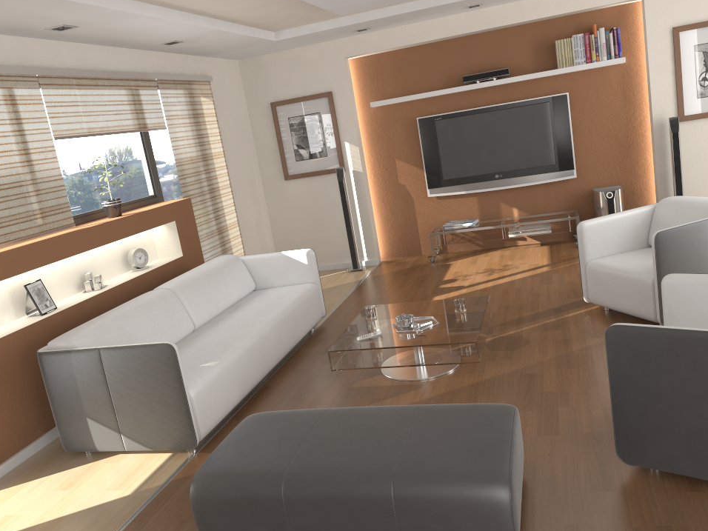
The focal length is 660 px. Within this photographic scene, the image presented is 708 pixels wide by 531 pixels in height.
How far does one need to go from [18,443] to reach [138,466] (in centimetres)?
86

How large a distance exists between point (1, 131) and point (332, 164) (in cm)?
384

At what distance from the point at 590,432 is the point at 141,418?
2317mm

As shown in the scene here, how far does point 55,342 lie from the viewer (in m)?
3.68

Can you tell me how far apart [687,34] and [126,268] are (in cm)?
551

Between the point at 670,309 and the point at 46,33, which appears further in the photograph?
the point at 46,33

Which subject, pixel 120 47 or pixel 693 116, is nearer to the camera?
pixel 120 47

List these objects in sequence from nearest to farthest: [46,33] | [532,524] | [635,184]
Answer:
[532,524] → [46,33] → [635,184]

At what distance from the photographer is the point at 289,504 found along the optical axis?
250 centimetres

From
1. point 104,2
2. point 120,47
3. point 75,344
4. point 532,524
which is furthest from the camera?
point 120,47

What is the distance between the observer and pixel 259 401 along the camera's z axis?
4168 millimetres

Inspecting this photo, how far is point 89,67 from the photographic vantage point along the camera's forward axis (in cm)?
496

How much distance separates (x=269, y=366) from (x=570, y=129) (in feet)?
13.9

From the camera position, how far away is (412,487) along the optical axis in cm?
236

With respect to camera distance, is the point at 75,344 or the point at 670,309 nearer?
the point at 670,309

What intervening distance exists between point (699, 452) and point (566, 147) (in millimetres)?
4830

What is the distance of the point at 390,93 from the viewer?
7.27 metres

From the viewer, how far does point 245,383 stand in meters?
4.08

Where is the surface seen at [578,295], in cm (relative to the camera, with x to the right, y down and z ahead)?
(178, 23, 519)

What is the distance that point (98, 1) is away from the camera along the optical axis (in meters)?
3.87

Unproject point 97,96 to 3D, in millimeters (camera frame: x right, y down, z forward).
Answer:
(-1944, -1280, 4988)

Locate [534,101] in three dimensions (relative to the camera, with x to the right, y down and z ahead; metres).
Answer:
(1.87, -1.71, 6.80)

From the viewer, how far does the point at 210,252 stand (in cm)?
637
